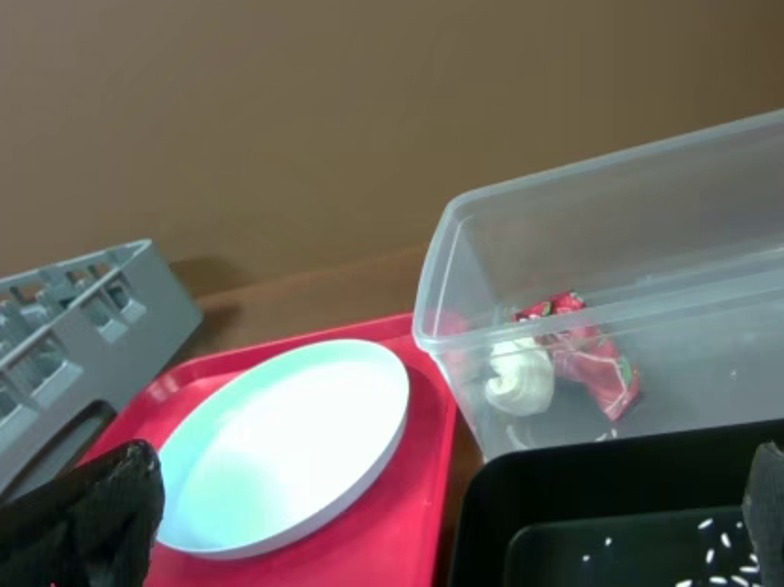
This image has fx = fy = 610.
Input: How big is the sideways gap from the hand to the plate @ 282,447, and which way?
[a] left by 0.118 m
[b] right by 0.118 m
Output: [a]
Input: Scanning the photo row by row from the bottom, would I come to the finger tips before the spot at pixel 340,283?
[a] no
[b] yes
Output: [b]
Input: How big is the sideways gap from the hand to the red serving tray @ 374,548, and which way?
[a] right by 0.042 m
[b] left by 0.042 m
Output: [b]
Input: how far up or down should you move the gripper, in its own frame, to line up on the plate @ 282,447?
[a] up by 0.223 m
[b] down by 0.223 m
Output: [b]
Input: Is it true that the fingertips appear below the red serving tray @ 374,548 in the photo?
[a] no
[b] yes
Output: [a]
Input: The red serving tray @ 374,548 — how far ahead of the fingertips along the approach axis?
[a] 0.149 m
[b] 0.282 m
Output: [a]
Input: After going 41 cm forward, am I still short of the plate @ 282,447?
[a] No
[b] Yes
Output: [a]
